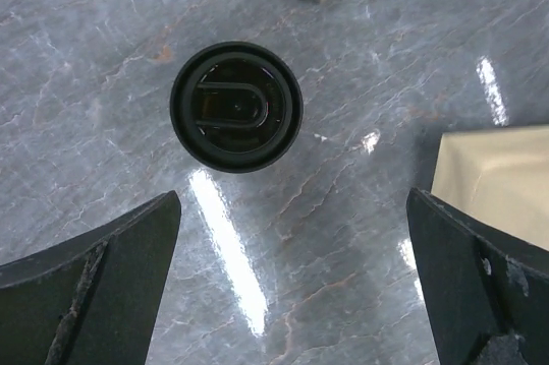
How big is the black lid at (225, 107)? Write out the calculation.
Real span ≈ 8.7 cm
Opposite edges: (170, 107), (302, 107)
Apparent span = 302 - 170 = 132 px
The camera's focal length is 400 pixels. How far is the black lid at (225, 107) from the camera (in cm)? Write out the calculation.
Distance from the camera = focal length * real span / apparent span = 400 * 8.7 / 132 = 26.4 cm
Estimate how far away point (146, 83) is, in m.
0.350
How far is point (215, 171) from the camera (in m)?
0.361
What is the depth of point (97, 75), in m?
0.345
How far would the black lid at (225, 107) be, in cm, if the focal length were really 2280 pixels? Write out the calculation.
Distance from the camera = focal length * real span / apparent span = 2280 * 8.7 / 132 = 150.3 cm
